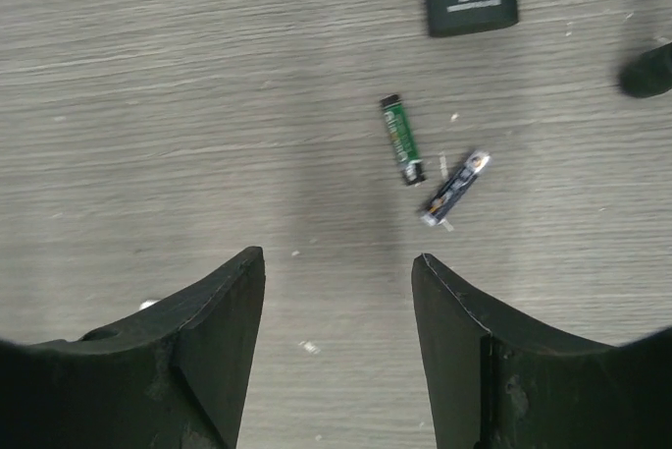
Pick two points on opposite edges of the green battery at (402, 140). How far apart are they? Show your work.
True size ~ 4.3 cm
Opposite edges: (388, 96), (416, 184)
Size in pixels = sqrt((416 - 388)**2 + (184 - 96)**2) = 92 px
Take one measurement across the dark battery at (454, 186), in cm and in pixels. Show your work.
True size ~ 4.2 cm
Opposite edges: (427, 222), (482, 151)
Size in pixels = sqrt((482 - 427)**2 + (222 - 151)**2) = 90 px
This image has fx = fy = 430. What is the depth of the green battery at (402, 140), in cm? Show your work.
Depth = focal length * true size / size in pixels = 430 * 4.3 / 92 = 20.1 cm
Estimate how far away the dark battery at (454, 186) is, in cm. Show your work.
Depth = focal length * true size / size in pixels = 430 * 4.2 / 90 = 20.1 cm
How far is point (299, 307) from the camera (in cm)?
22.2
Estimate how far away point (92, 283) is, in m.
0.237
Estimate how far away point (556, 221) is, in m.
0.201
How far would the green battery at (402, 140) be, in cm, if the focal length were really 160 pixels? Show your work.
Depth = focal length * true size / size in pixels = 160 * 4.3 / 92 = 7.5 cm
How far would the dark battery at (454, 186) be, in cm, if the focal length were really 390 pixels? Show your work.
Depth = focal length * true size / size in pixels = 390 * 4.2 / 90 = 18.2 cm
